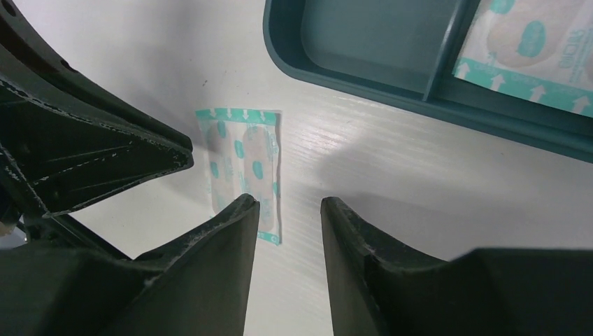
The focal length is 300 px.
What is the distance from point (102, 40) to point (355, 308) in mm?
281

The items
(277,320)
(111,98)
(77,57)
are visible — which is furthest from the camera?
(77,57)

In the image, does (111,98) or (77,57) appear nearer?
(111,98)

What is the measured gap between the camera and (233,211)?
0.118m

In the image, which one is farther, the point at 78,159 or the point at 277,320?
the point at 277,320

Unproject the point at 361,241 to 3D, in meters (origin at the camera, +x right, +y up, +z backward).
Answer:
(0.020, -0.022, -0.089)

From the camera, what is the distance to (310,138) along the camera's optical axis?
17.1 centimetres

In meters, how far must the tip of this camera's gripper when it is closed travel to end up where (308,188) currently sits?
0.033

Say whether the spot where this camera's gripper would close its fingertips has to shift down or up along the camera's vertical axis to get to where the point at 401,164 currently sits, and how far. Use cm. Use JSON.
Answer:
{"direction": "up", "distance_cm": 1.9}

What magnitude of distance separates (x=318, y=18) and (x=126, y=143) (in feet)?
0.401

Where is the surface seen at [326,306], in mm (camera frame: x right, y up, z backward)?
(21, -91, -195)

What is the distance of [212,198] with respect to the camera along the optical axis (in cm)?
22.4

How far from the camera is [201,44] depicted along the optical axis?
19.5 centimetres

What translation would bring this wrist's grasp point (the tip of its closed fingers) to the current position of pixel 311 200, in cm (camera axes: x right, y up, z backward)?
(1.3, -0.2, -3.1)

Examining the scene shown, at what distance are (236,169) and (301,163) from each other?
5.1 centimetres

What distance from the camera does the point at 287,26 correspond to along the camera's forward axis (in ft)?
0.482

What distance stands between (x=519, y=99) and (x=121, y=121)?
7.36 inches

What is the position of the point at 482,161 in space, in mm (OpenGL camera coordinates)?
(83, 2, -131)

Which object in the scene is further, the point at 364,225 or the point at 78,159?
the point at 78,159

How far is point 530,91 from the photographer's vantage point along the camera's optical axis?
0.113 m

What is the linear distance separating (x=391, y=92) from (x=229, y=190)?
0.133 meters

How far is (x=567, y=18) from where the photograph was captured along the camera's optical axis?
0.104 meters

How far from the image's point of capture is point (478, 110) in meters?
0.120

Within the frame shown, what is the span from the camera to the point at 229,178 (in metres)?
0.210

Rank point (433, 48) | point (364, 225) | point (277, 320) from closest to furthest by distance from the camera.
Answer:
point (364, 225) < point (433, 48) < point (277, 320)

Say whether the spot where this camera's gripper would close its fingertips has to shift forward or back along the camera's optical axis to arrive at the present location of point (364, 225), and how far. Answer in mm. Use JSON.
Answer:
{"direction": "back", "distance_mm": 46}

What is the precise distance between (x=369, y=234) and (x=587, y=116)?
9.3 cm
